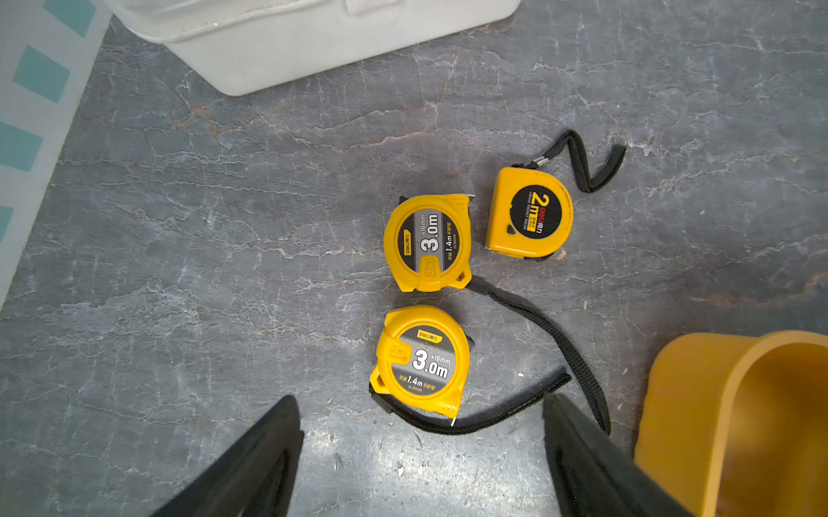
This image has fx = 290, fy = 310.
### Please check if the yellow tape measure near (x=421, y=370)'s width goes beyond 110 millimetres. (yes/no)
no

